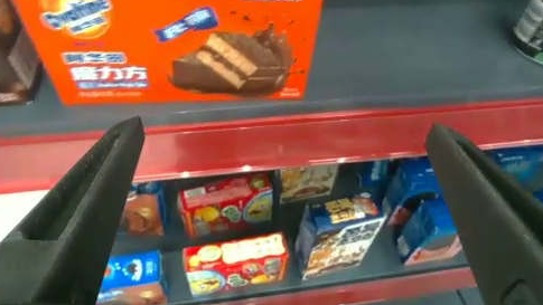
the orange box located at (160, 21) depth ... 196 mm
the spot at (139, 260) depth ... 462 mm
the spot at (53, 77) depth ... 215 mm
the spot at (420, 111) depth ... 261 mm
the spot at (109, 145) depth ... 104 mm
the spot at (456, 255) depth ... 605 mm
